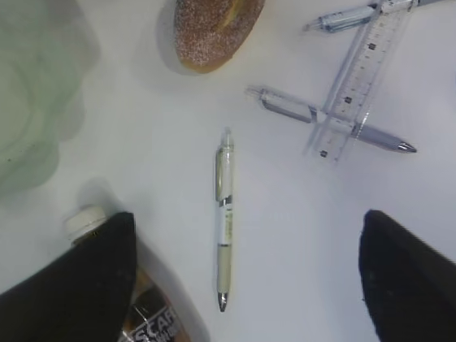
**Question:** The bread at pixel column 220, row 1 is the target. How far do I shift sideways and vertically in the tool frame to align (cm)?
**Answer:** Left: 1.9 centimeters, up: 5.8 centimeters.

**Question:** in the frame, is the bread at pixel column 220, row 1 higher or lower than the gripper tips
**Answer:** Higher.

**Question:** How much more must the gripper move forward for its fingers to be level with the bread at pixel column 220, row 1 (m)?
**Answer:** 0.212 meters.

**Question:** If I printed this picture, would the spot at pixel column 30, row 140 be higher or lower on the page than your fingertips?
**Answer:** Higher.

